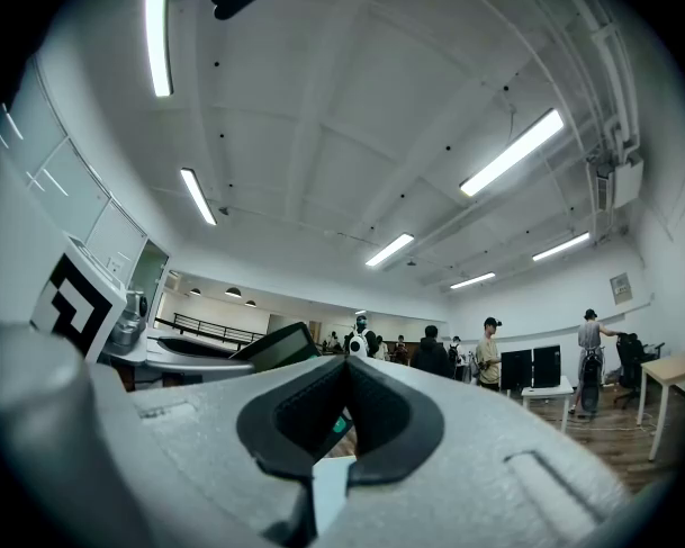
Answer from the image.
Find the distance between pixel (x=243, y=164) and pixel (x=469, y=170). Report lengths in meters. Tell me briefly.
Roughly 3.45 metres.
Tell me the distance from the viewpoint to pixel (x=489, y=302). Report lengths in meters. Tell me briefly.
Depth: 3.87 metres.
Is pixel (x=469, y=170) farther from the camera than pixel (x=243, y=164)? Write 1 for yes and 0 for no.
0
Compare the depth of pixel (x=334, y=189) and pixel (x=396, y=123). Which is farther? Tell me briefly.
pixel (x=334, y=189)
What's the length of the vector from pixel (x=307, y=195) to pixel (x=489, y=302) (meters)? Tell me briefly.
Somewhere around 5.42 metres.
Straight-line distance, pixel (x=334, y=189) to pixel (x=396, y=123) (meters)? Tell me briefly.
roughly 1.41 metres
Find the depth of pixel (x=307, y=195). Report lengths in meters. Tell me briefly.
It's about 2.86 metres away.
